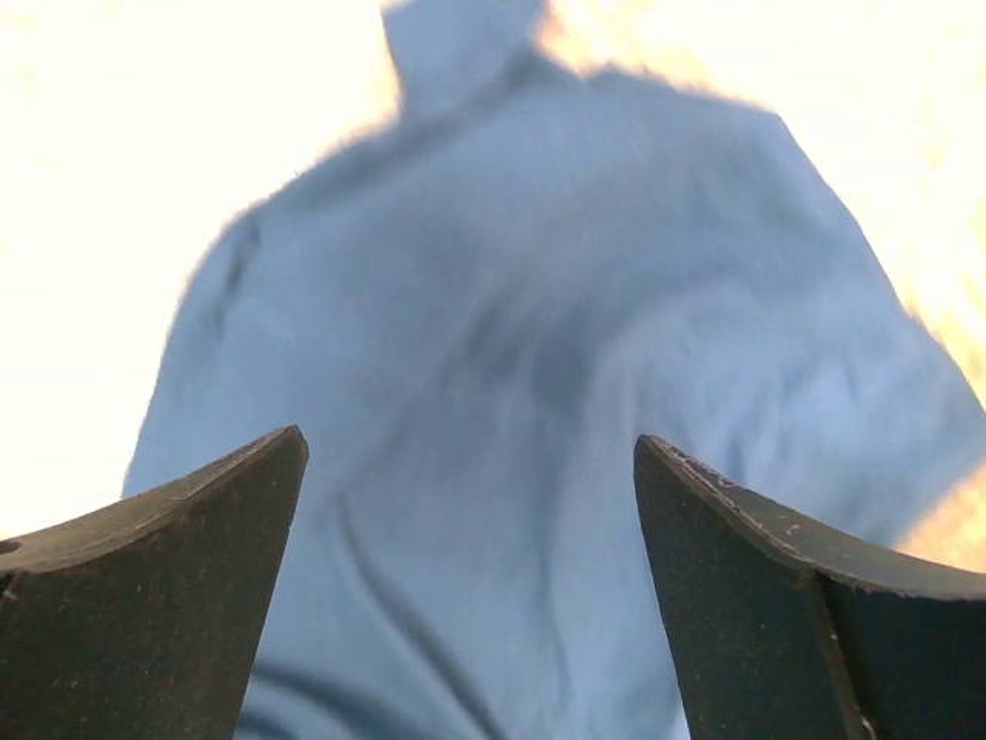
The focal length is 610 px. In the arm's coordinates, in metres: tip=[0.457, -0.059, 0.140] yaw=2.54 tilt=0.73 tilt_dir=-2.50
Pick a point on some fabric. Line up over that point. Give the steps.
Fabric: pixel (560, 269)
Where the gripper would land: (403, 361)
Offset right in the picture ≈ 0.069 m
Offset up in the picture ≈ 0.040 m
Picture right, in the arm's axes = (cos(yaw), sin(yaw)) = (cos(2.54), sin(2.54)) = (-0.824, 0.566)
Picture up, in the arm's axes = (-sin(yaw), cos(yaw)) = (-0.566, -0.824)
Move = offset right * picture right + offset up * picture up = 0.069 * (-0.824, 0.566) + 0.040 * (-0.566, -0.824) = (-0.079, 0.006) m
Goal = tip + move = (0.457, -0.059) + (-0.079, 0.006) = (0.378, -0.053) m
Length of the move = sqrt((-0.079)^2 + 0.006^2) = 0.079 m
Lined up before the move (within 0.02 m)? 0.079 >= 0.02, so no
